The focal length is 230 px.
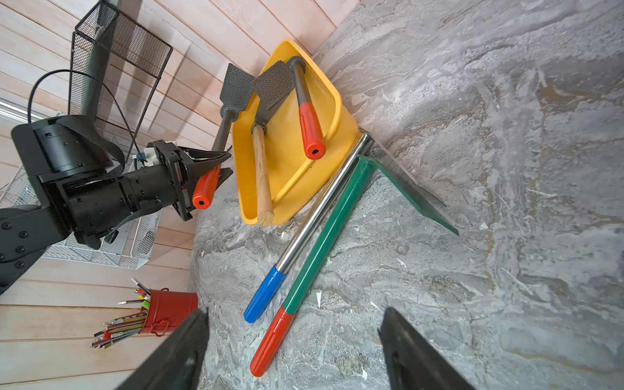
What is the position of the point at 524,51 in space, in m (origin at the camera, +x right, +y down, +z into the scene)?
(0.209, -0.133, 0.240)

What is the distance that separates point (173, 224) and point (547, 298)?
91.8 cm

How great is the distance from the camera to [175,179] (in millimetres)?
291

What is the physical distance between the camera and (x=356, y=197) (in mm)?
317

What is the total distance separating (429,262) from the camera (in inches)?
9.58

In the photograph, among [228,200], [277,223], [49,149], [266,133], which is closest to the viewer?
[49,149]

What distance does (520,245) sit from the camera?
0.202 m

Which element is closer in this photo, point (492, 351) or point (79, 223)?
point (492, 351)

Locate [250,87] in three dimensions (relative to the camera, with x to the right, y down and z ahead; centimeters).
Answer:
(-14.9, -24.0, 52.8)

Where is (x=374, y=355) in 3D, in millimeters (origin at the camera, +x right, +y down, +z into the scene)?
(67, 164, 255)

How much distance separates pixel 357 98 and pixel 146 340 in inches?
32.14

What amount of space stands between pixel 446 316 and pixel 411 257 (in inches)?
2.25

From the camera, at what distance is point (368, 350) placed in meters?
0.260

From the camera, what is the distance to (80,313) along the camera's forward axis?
1.808 feet

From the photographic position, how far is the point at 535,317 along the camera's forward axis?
0.185 meters

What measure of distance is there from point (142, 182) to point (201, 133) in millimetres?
559

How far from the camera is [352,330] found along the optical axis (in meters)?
0.281

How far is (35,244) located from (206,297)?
1.428 feet

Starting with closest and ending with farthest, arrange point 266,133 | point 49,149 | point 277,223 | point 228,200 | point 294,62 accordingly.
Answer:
point 49,149 < point 277,223 < point 294,62 < point 266,133 < point 228,200

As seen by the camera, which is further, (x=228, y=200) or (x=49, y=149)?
(x=228, y=200)

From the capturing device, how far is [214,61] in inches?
22.66

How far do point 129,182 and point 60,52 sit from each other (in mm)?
555

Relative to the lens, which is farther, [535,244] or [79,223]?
[79,223]
